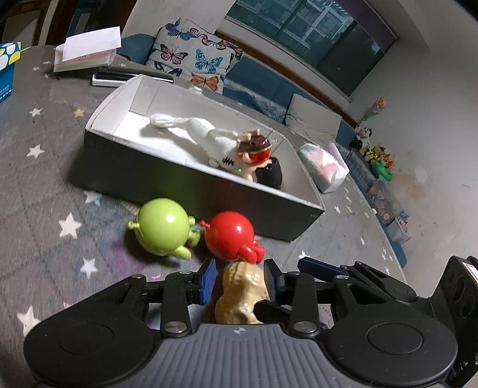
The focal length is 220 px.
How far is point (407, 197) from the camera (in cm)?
175.3
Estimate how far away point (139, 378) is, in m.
0.04
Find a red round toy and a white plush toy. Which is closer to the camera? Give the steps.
Red round toy: pixel (231, 235), depth ~ 20.1 cm
White plush toy: pixel (205, 134), depth ~ 29.5 cm
Depths: 20.1 < 29.5
Answer: red round toy
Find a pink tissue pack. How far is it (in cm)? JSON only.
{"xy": [323, 165], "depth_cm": 47.7}
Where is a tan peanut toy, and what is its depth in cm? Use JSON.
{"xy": [241, 293], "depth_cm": 17.6}
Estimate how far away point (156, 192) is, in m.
0.20
